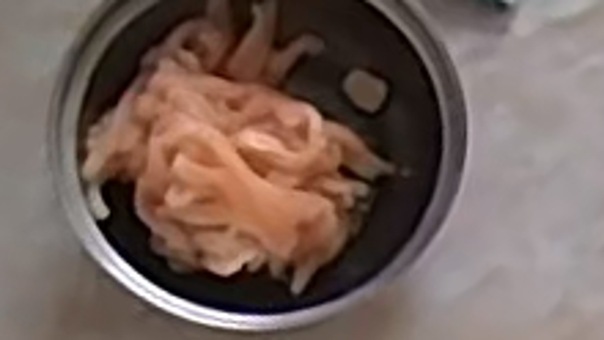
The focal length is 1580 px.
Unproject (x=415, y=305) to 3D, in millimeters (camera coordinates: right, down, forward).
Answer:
(42, 50, 582)

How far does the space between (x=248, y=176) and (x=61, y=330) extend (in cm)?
9.4

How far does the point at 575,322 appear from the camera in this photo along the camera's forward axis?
0.579 meters

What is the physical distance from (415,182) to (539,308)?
66 millimetres

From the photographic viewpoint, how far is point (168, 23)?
59.3 cm

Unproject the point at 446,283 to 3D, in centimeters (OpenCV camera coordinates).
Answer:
(5.4, 4.2, 58.4)

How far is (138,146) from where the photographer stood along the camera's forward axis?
576mm

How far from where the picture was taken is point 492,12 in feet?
2.035

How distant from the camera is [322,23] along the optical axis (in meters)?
0.602

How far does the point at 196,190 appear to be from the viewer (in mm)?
555

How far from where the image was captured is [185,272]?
568 millimetres

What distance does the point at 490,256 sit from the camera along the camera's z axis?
58.6 cm

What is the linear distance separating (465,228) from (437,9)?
0.090 meters

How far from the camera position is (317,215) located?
1.860 ft

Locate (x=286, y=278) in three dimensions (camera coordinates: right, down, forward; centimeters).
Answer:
(-0.6, 4.0, 57.7)

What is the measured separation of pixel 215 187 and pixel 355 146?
0.201ft
